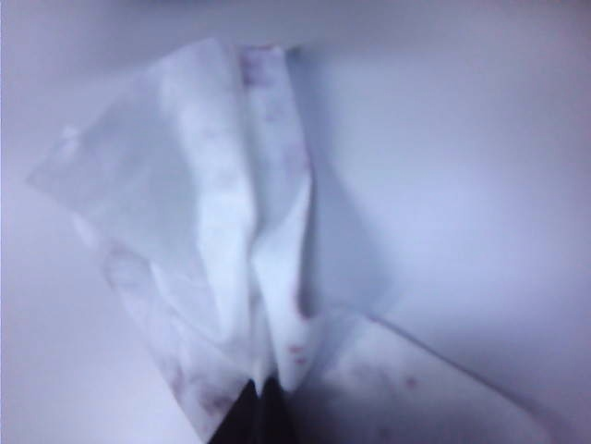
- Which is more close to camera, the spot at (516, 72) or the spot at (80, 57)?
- the spot at (516, 72)
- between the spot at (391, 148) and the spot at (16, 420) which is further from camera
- the spot at (16, 420)
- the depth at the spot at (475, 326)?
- 0.103 m
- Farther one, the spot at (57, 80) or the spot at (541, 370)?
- the spot at (57, 80)
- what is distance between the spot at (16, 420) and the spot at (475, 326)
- 0.157 m
